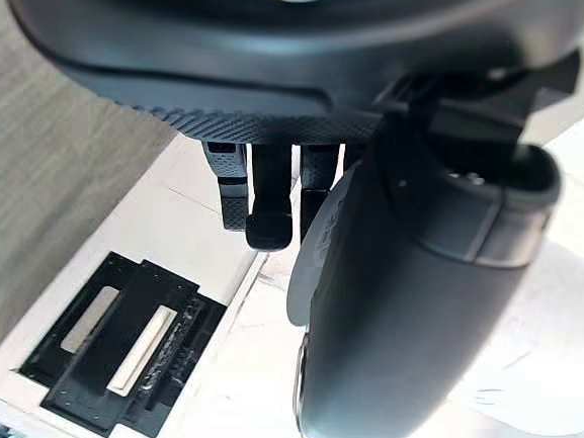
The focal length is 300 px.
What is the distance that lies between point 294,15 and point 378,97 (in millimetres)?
19

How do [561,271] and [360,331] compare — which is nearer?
[360,331]

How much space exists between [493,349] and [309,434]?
0.059 metres

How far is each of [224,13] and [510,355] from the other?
0.360 feet

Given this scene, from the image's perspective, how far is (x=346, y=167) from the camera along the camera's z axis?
0.124 metres

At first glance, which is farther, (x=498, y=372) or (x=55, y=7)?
(x=498, y=372)

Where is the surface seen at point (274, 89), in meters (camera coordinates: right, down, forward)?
(-0.003, -0.021, 0.050)

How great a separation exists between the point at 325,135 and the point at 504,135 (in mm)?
45

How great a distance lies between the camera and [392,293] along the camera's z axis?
47 mm

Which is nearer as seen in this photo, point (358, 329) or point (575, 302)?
point (358, 329)

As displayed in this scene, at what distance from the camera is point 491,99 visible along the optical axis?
44 millimetres

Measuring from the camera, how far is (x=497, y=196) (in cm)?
4.0

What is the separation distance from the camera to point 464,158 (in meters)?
0.044

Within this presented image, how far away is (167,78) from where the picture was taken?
0.049m

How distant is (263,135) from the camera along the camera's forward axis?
0.091 meters

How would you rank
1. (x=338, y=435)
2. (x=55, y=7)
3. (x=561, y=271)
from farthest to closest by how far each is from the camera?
1. (x=561, y=271)
2. (x=338, y=435)
3. (x=55, y=7)

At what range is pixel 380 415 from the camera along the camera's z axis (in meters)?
0.063

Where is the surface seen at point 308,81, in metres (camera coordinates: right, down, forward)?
(0.003, -0.021, 0.048)

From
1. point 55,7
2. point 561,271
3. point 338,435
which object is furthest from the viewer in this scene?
point 561,271

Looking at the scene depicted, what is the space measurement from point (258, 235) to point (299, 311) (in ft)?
0.189

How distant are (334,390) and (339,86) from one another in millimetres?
61

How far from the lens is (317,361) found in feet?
0.223

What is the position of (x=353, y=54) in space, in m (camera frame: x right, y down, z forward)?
(0.008, -0.023, 0.042)
